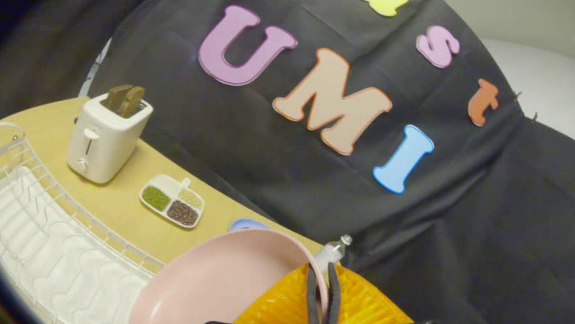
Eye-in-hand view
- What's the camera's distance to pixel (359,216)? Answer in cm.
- 89.6 centimetres from the camera.
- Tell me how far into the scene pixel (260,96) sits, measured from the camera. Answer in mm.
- The camera is 763 millimetres from pixel (260,96).
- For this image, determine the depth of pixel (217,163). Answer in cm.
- Maybe 82.6 centimetres.
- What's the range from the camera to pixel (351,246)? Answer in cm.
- Roughly 93.7 centimetres from the viewpoint.
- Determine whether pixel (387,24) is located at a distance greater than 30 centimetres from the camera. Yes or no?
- Yes
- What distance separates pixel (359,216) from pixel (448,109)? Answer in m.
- Straight line: 0.643 metres.
